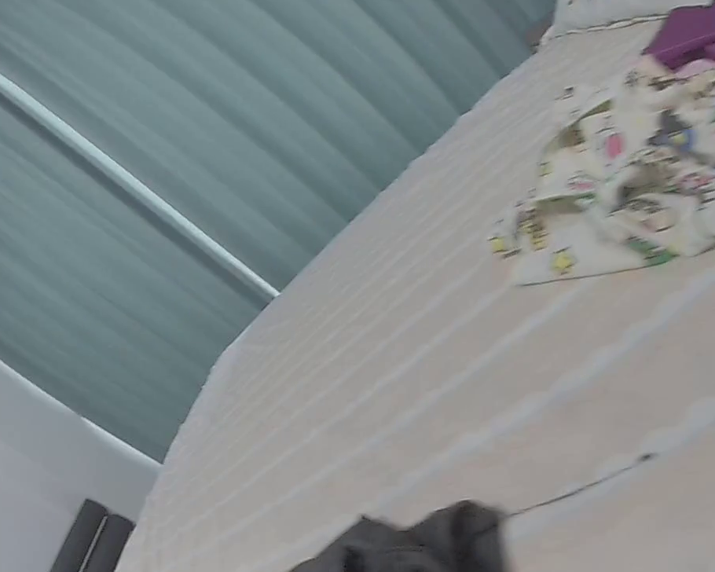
Need depth of point (115, 328) from the camera.
1) 370.5 centimetres
2) 193.9 centimetres
2
which one closer to camera, point (587, 493) or point (107, 465)?
1) point (587, 493)
2) point (107, 465)
1
From where this photo was taken, how far away is point (313, 45)?
1) 142.5 centimetres
2) 249.6 centimetres
3) 437.3 centimetres
1
What's the z-distance of point (629, 294) from the camera?
1) 26.2 centimetres
2) 15.7 centimetres
1
Camera-to-point (399, 326) range?
1) 126.3 centimetres
2) 80.6 centimetres
3) 32.8 centimetres
4) 51.4 centimetres
4
At what distance from the camera does point (430, 559) appear?
1) 18.8 centimetres
2) 35.9 centimetres
1
